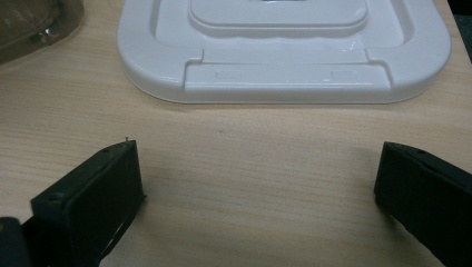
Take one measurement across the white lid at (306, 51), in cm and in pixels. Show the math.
Actual span: about 15.4 cm
Edges: (119, 51), (449, 51)
Span in the image = 449 - 119 = 330 px
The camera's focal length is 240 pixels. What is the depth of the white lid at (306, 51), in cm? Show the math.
Depth = focal length * actual span / span in the image = 240 * 15.4 / 330 = 11.2 cm
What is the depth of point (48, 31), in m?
0.13
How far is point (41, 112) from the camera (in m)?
0.11
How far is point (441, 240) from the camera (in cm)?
6.0
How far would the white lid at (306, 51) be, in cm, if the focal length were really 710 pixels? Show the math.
Depth = focal length * actual span / span in the image = 710 * 15.4 / 330 = 33.1 cm
